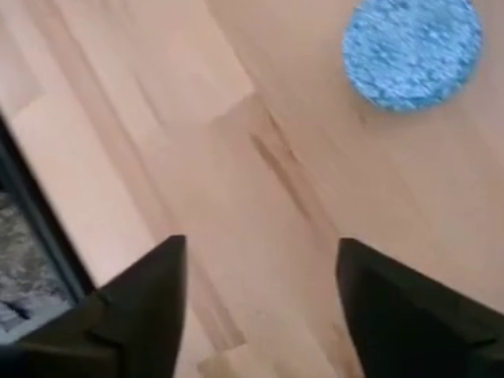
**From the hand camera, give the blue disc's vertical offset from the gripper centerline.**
Just 4.6 cm up.

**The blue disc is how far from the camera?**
The blue disc sits about 19.9 cm away.

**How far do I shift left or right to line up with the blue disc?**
Roughly 7.4 cm right for the blue disc.

